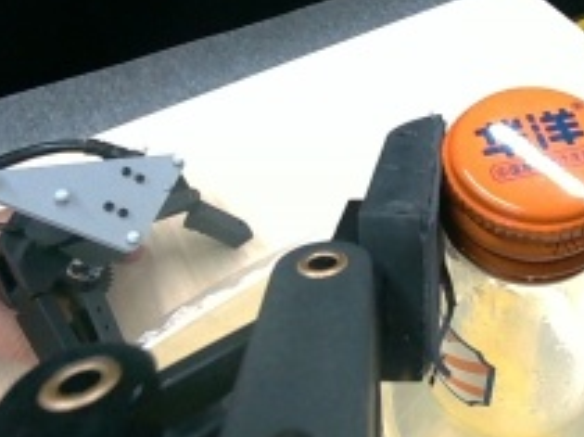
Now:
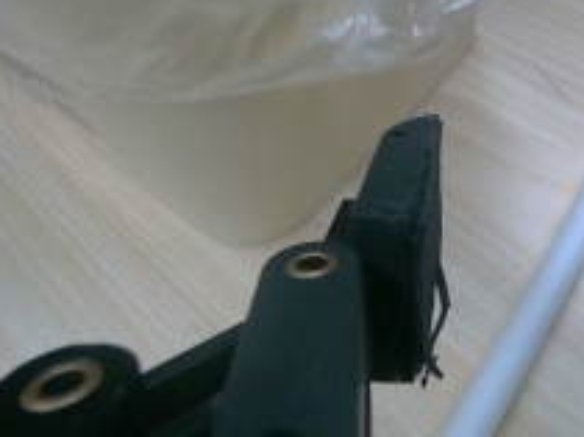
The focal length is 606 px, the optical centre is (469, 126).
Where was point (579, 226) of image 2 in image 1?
out of view
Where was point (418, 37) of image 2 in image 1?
out of view
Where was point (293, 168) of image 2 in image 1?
out of view
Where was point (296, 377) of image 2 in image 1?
on the gripper
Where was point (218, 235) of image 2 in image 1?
out of view
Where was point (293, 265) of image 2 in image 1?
on the gripper
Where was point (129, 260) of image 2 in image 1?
out of view
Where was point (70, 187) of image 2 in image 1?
out of view
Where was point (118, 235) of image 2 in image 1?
out of view
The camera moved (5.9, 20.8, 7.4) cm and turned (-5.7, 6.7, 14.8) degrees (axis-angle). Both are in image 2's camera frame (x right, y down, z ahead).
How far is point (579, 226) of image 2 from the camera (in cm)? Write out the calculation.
Same point in image 1: out of view, so can't triangulate
Depth ≈ 20.0 cm
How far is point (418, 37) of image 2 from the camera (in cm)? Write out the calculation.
Same point in image 1: out of view, so can't triangulate
Depth ≈ 16.1 cm
